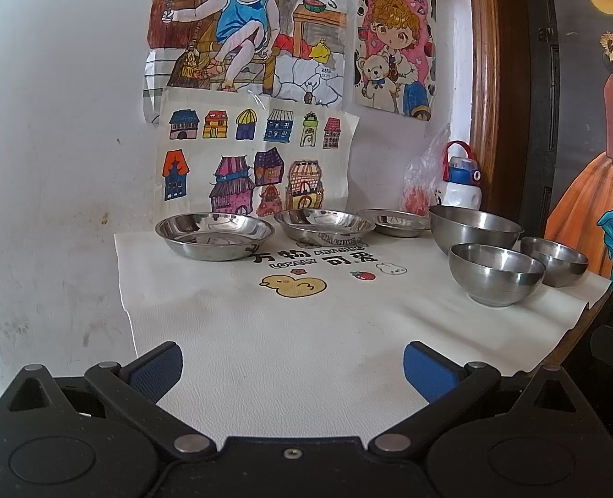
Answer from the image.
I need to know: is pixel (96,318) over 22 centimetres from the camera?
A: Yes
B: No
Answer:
A
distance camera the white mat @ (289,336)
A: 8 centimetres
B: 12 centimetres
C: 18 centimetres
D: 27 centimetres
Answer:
D
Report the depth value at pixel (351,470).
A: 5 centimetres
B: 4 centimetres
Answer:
A
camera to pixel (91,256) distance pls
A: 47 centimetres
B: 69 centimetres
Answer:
A
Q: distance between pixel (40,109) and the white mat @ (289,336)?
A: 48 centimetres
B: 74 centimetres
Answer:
A
